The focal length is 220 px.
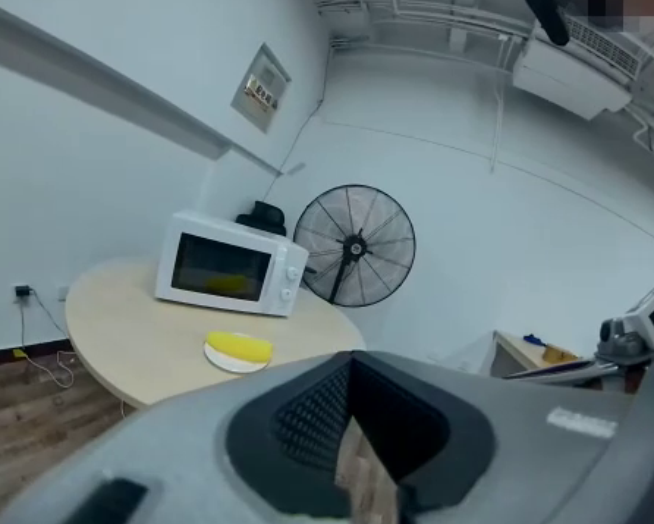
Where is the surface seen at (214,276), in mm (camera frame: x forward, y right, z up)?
(631, -335, -46)

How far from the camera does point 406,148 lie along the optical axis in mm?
1686

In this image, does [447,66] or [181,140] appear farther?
[447,66]

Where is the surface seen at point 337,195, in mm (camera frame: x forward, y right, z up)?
(1298, 65, 400)

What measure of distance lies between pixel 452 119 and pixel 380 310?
1795 millimetres

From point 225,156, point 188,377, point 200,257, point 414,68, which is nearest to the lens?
point 188,377

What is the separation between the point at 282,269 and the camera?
0.712 metres

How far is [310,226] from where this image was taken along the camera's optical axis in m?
1.355

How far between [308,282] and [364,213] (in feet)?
2.011

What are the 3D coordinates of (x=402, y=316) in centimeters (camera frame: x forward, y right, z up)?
(176.5, 62.4, -45.9)

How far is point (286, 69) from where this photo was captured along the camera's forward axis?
4.710ft

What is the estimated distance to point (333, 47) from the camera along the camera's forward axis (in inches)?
68.75

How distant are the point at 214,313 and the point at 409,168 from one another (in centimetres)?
175.2

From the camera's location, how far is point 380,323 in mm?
1821

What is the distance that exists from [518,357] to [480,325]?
0.476m

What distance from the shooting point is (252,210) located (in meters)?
1.809

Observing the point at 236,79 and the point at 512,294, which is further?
the point at 512,294

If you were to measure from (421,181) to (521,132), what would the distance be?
107.7 cm

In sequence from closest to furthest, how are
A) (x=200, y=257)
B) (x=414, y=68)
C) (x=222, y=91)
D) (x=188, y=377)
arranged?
(x=188, y=377) < (x=200, y=257) < (x=222, y=91) < (x=414, y=68)

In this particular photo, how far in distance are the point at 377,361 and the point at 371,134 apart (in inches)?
82.31

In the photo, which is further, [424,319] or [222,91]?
[424,319]

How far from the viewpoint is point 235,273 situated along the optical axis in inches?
25.90

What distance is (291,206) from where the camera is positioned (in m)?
2.013
